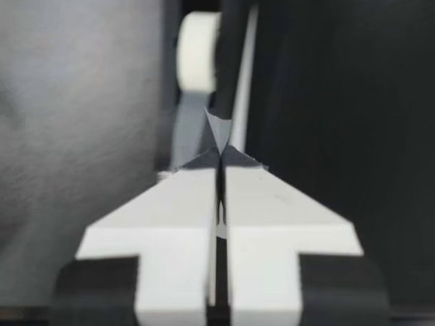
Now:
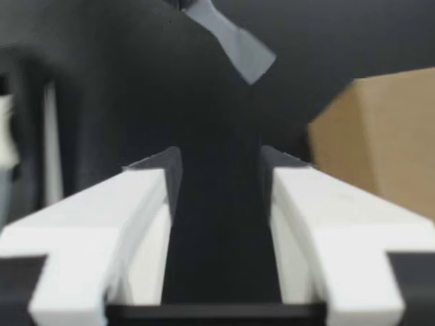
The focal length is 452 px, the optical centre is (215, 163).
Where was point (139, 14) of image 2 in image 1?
out of view
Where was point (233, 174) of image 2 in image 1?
[433, 159]
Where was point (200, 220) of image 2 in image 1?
[379, 200]
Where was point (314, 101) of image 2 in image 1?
out of view
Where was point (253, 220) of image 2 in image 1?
out of view
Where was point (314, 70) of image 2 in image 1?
out of view
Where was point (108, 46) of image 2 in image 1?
out of view
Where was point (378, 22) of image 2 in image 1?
out of view
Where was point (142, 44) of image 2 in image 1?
out of view
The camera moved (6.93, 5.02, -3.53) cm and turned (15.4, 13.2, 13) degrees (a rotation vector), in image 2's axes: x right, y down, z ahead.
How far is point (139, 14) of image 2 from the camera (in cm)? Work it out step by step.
Match in image 1: out of view, so can't triangulate
Estimated depth ~ 38.7 cm
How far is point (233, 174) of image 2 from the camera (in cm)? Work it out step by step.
Match in image 1: (433, 159)
Lens distortion: small
Corrected for the turn = (433, 159) rotated by (-15.4, -13.2, -13) degrees = (326, 242)
Parallax in x = 326 - 233 = 93 px
Pixels from centre = 326 - 215 = 111 px
Depth = (focal length * move right - pixels from centre * move ahead) / parallax = (452 * 6.93 - 111 * (-3.53)) / 93 = (3132.36 - (-391.83)) / 93 = 3524.19 / 93 = 37.9 cm
